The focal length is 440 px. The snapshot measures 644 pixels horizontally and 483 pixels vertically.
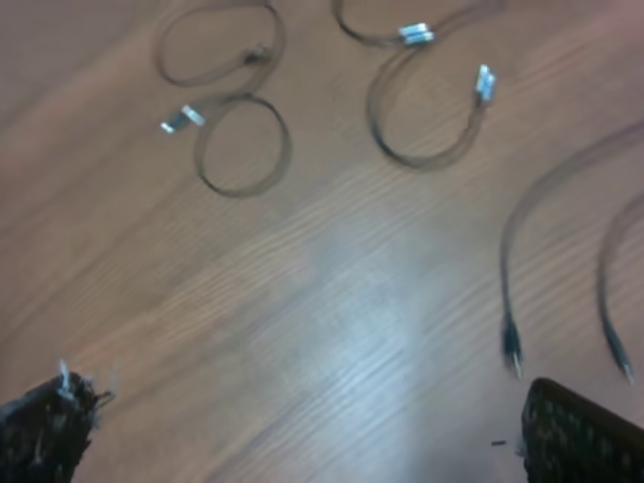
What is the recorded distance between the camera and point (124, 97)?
567 mm

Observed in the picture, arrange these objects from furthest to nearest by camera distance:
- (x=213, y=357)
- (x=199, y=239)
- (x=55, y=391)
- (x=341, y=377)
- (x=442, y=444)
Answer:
(x=199, y=239), (x=213, y=357), (x=341, y=377), (x=442, y=444), (x=55, y=391)

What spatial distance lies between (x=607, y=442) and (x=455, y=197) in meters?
0.38

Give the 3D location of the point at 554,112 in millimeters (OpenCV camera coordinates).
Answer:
(228, -127, 428)

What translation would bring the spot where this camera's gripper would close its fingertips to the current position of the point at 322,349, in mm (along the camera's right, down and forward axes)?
(2, 69, 324)

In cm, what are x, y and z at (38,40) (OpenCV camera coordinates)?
(-36.5, -25.8, 54.8)

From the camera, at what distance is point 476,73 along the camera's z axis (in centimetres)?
45.8

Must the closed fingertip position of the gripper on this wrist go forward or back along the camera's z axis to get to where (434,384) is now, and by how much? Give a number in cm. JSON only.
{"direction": "forward", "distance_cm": 29.3}

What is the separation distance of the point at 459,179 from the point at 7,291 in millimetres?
546

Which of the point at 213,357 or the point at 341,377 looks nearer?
the point at 341,377

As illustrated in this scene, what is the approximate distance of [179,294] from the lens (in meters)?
0.47

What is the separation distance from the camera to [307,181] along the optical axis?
1.542 feet

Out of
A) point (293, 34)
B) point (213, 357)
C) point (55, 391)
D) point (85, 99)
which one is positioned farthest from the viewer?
point (85, 99)

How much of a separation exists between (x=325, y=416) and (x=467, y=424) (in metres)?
0.12

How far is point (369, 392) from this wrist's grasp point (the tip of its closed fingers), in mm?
323

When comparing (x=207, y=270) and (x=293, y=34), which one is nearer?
(x=207, y=270)

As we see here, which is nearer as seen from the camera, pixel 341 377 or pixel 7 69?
pixel 341 377

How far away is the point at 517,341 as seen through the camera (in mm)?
381

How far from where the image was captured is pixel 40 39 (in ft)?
1.80

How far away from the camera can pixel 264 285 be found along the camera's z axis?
0.45 metres

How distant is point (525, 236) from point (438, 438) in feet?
0.64

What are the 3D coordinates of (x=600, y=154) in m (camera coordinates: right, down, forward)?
(0.259, -0.081, 0.407)

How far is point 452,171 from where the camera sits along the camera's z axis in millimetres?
436

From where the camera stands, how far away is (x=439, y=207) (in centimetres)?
42.9

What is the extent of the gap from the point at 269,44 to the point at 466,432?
47.4cm

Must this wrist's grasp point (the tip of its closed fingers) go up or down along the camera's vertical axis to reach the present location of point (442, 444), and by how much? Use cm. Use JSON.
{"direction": "down", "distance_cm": 13.9}

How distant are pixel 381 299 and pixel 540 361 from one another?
0.14m
